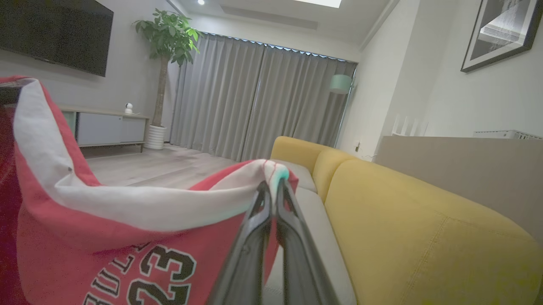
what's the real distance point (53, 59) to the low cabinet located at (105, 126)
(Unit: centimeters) Approximately 71.1 centimeters
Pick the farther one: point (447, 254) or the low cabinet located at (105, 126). The low cabinet located at (105, 126)
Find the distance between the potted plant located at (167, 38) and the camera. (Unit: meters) Approximately 2.748 meters
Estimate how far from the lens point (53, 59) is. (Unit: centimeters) Approximately 175.1 centimeters
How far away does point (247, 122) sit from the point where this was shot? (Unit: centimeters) Approximately 373.1 centimeters
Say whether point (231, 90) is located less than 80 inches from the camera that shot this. No
